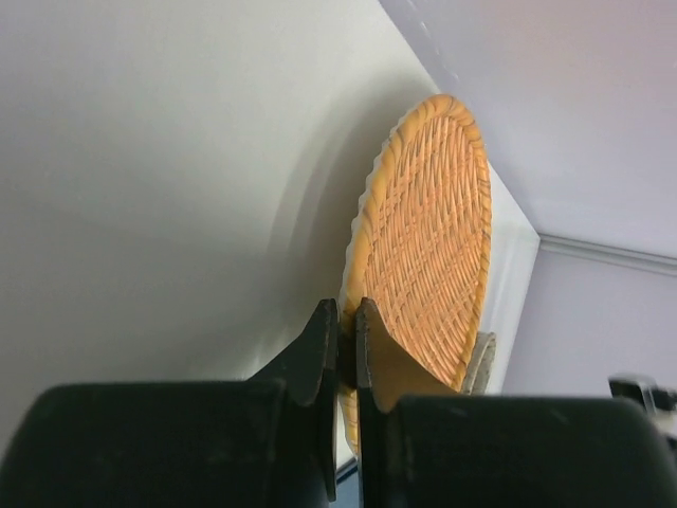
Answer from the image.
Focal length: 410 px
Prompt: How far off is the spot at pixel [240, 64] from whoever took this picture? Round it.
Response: It's about 4 in away.

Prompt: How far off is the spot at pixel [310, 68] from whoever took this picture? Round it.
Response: It's about 5 in away.

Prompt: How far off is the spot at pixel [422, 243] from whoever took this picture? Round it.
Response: It's about 9 in away.

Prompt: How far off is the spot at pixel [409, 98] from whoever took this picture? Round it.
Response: It's about 7 in away.

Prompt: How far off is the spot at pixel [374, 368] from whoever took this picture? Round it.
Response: It's about 3 in away.

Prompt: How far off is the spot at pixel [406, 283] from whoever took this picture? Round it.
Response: It's about 8 in away.

